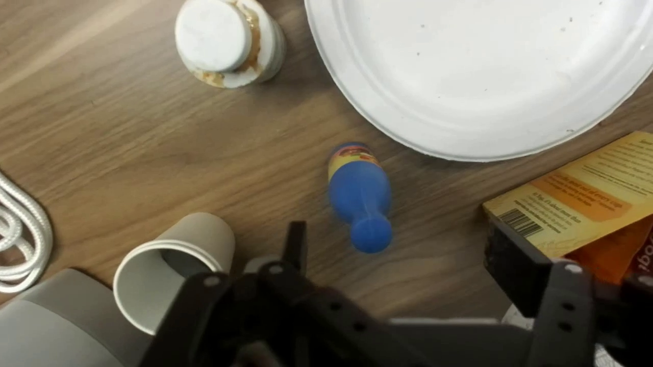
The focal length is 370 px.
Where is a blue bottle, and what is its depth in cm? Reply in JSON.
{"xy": [359, 193], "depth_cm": 17.0}
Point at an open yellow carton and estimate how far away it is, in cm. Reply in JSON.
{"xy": [587, 189], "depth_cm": 21.9}
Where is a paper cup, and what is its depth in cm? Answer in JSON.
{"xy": [173, 270], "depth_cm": 25.8}
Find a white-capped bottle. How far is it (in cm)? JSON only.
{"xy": [229, 43], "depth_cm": 14.0}
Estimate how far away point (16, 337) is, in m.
0.214
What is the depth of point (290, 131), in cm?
24.7
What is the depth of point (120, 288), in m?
0.209
